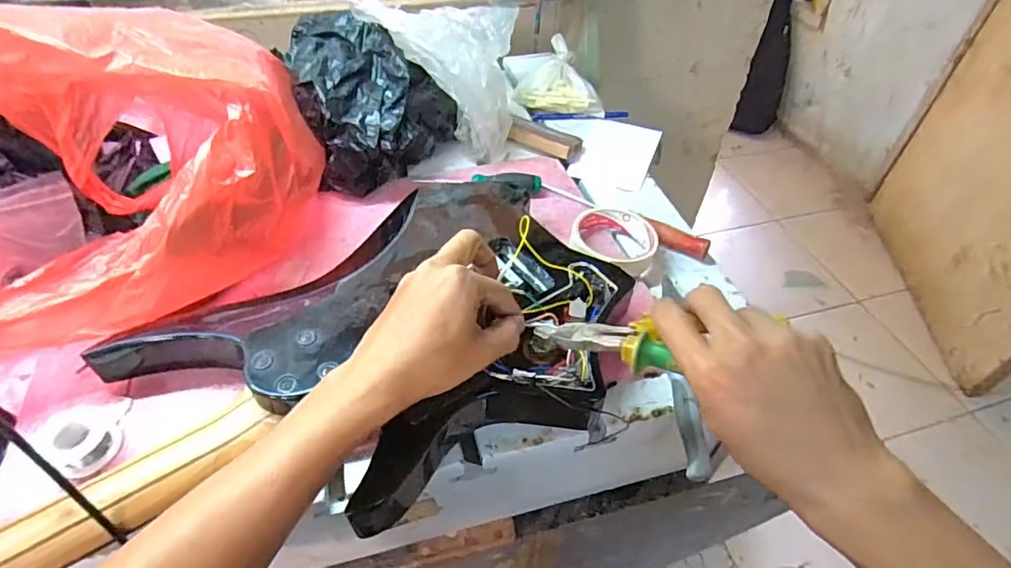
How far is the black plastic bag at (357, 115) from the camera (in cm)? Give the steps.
Opposite edges: (308, 15), (367, 194)
Real size across the line of sight ≈ 22.2 cm
Size in pixels = sqrt((367 - 308)^2 + (194 - 15)^2) = 188 px
Focal length ≈ 530 px
Depth = focal length * real size / size in pixels = 530 * 22.2 / 188 = 62.6 cm
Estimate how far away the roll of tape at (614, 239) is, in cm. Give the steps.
Opposite edges: (576, 217), (655, 255)
Real size across the line of sight ≈ 9.3 cm
Size in pixels = sqrt((655 - 576)^2 + (255 - 217)^2) = 88 px
Depth = focal length * real size / size in pixels = 530 * 9.3 / 88 = 56.0 cm
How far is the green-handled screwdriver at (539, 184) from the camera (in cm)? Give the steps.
Opposite edges: (471, 177), (594, 204)
Real size across the line of sight ≈ 14.7 cm
Size in pixels = sqrt((594 - 471)^2 + (204 - 177)^2) = 126 px
Depth = focal length * real size / size in pixels = 530 * 14.7 / 126 = 61.8 cm
